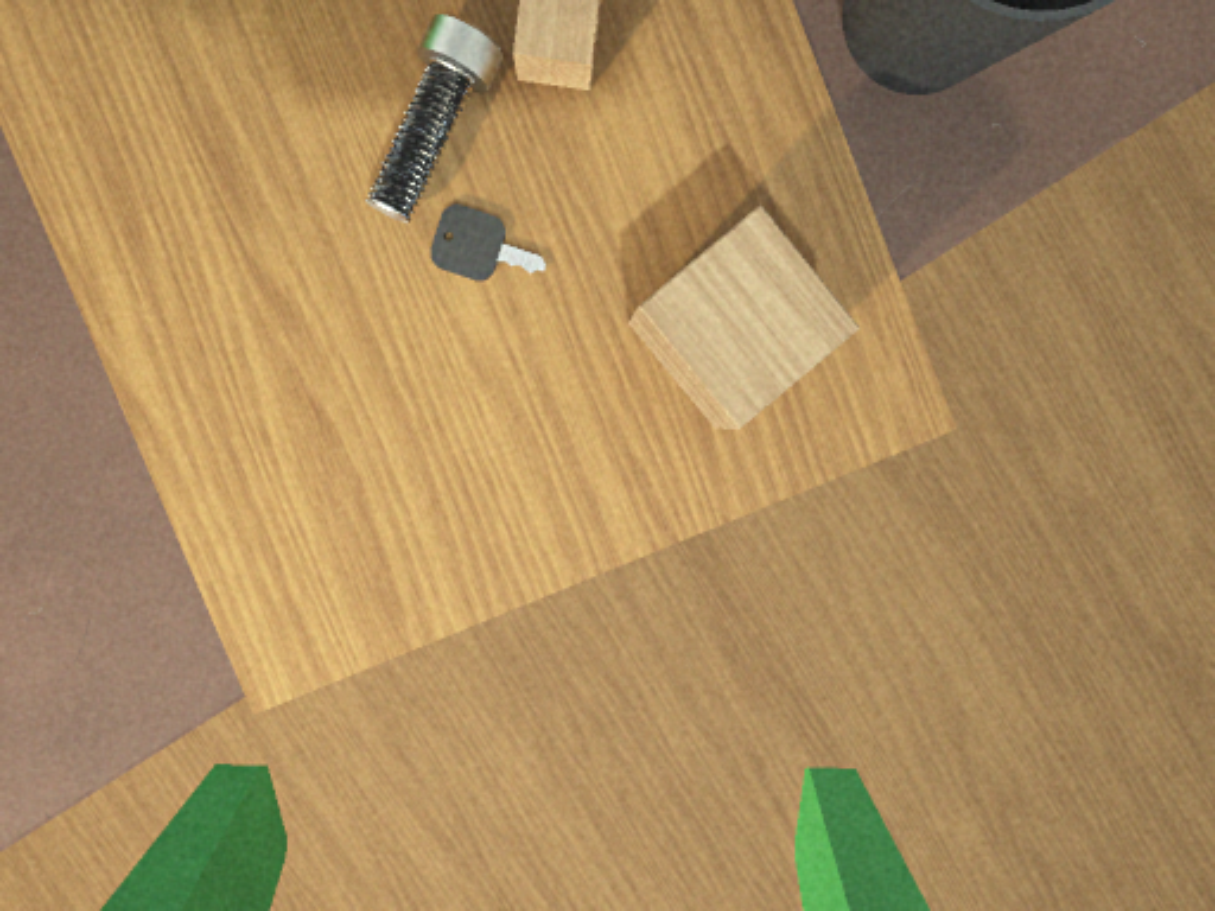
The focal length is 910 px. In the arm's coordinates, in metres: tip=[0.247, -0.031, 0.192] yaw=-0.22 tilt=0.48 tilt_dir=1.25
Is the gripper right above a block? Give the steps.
Block: pixel (743, 321)
Where the gripper would land: (563, 531)
Error right in the image ≈ 0.065 m
Error up in the image ≈ 0.083 m
Image right, in the arm's axes = (cos(yaw), sin(yaw)) = (cos(-0.22), sin(-0.22)) = (0.976, -0.218)
Image up, in the arm's axes = (-sin(yaw), cos(yaw)) = (0.218, 0.976)
Move = error right * image right + error up * image up = 0.065 * (0.976, -0.218) + 0.083 * (0.218, 0.976) = (0.082, 0.067) m
New position = tip + move = (0.247, -0.031) + (0.082, 0.067) = (0.329, 0.036) m
Length of the move = sqrt(0.082^2 + 0.067^2) = 0.106 m
Lined up (within 0.02 m)? 0.106 >= 0.02, so no
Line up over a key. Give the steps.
Key: pixel (475, 245)
Where the gripper would land: (563, 531)
Error right in the image ≈ -0.036 m
Error up in the image ≈ 0.120 m
Image right, in the arm's axes = (cos(yaw), sin(yaw)) = (cos(-0.22), sin(-0.22)) = (0.976, -0.218)
Image up, in the arm's axes = (-sin(yaw), cos(yaw)) = (0.218, 0.976)
Move = error right * image right + error up * image up = -0.036 * (0.976, -0.218) + 0.120 * (0.218, 0.976) = (-0.009, 0.125) m
New position = tip + move = (0.247, -0.031) + (-0.009, 0.125) = (0.238, 0.094) m
Length of the move = sqrt((-0.009)^2 + 0.125^2) = 0.125 m
Lined up before moving (within 0.02 m)? 0.125 >= 0.02, so no
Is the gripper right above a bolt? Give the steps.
Bolt: pixel (433, 110)
Where the gripper would land: (563, 531)
Error right in the image ≈ -0.050 m
Error up in the image ≈ 0.168 m
Image right, in the arm's axes = (cos(yaw), sin(yaw)) = (cos(-0.22), sin(-0.22)) = (0.976, -0.218)
Image up, in the arm's axes = (-sin(yaw), cos(yaw)) = (0.218, 0.976)
Move = error right * image right + error up * image up = -0.050 * (0.976, -0.218) + 0.168 * (0.218, 0.976) = (-0.012, 0.175) m
New position = tip + move = (0.247, -0.031) + (-0.012, 0.175) = (0.235, 0.144) m
Length of the move = sqrt((-0.012)^2 + 0.175^2) = 0.175 m
Lined up (within 0.02 m)? 0.175 >= 0.02, so no
